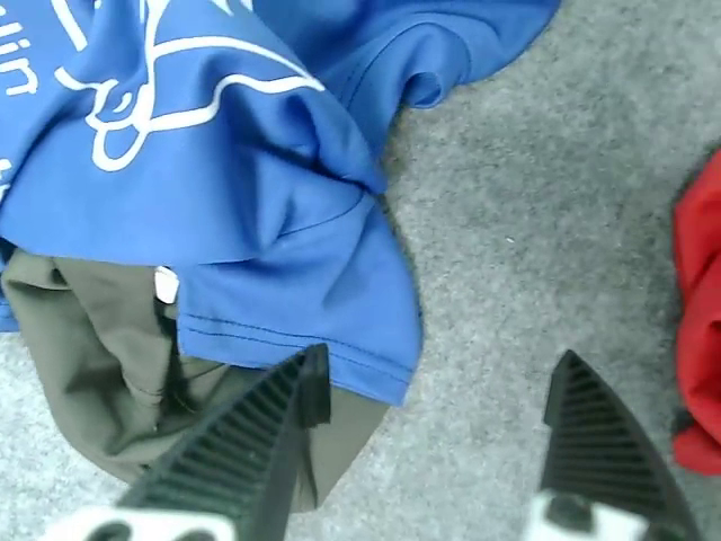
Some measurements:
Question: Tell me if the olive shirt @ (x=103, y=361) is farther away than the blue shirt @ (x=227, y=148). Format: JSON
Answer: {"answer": true}

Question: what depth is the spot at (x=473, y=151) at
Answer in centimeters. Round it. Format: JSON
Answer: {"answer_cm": 22}

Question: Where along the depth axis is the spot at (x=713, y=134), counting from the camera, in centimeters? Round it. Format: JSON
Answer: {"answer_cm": 22}

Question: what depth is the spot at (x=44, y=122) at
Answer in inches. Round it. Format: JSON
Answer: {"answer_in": 7}

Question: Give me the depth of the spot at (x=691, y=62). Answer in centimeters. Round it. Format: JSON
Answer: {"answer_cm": 21}

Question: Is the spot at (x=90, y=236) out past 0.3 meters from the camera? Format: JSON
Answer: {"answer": false}

